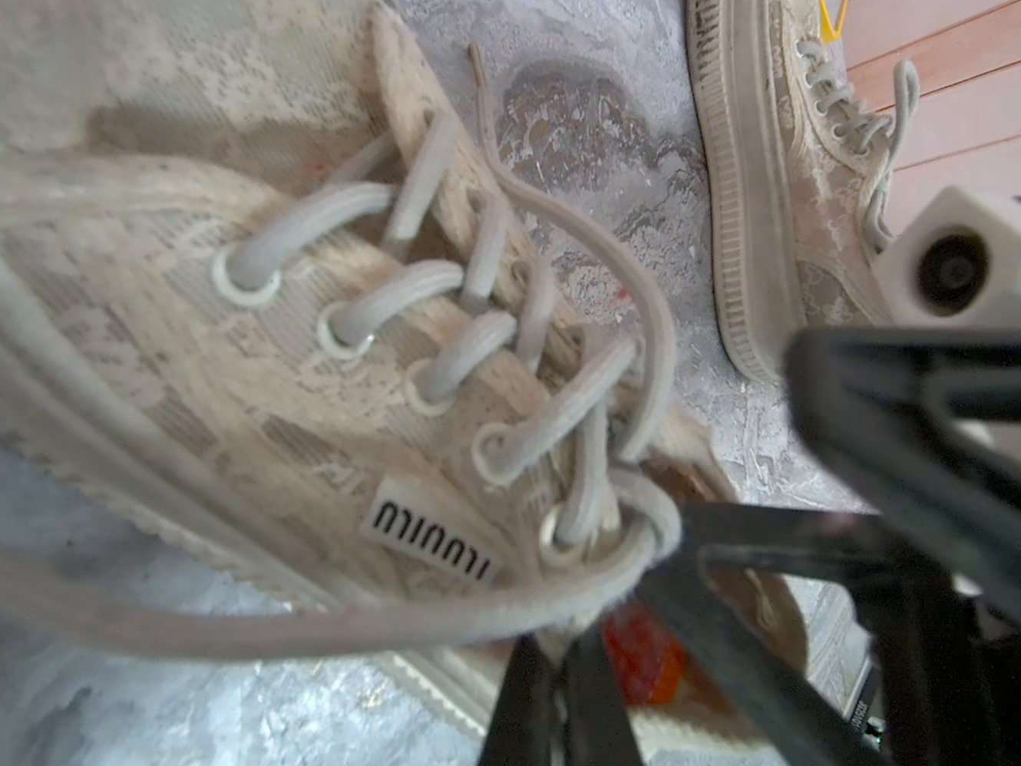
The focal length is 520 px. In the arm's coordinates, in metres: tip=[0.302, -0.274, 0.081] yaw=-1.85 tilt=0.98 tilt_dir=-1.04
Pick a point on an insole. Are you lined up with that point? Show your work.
Insole: pixel (641, 653)
Going straight down, the gripper lands at: (386, 566)
Offset right in the picture ≈ 0.006 m
Offset up in the picture ≈ -0.002 m
Picture right, in the arm's axes = (cos(yaw), sin(yaw)) = (cos(-1.85), sin(-1.85)) = (-0.276, -0.961)
Picture up, in the arm's axes = (-sin(yaw), cos(yaw)) = (0.961, -0.276)
Move = offset right * picture right + offset up * picture up = 0.006 * (-0.276, -0.961) + (-0.002) * (0.961, -0.276) = (-0.004, -0.005) m
Goal = tip + move = (0.302, -0.274) + (-0.004, -0.005) = (0.298, -0.279) m
Distance to move = sqrt((-0.004)^2 + (-0.005)^2) = 0.006 m
Lined up (within 0.02 m)? 0.006 < 0.02, so yes
